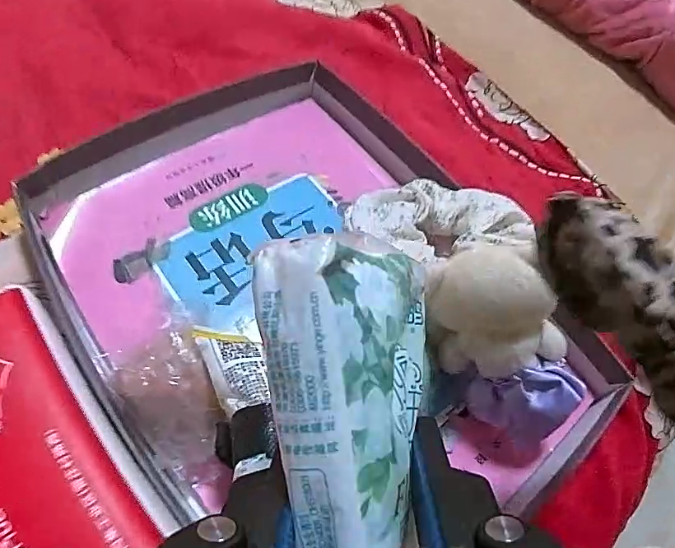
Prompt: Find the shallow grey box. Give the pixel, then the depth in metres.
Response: (171, 139), 0.305 m

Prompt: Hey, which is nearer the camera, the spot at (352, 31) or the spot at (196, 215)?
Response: The spot at (196, 215), I think.

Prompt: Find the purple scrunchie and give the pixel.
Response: (525, 394)

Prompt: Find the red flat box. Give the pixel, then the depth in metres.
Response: (15, 427), 0.135 m

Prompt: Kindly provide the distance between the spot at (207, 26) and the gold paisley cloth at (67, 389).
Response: I'd need a view that shows the gold paisley cloth, and this one doesn't.

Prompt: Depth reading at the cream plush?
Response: Around 0.201 m.

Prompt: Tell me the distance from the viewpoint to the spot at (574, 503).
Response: That's 0.237 m.

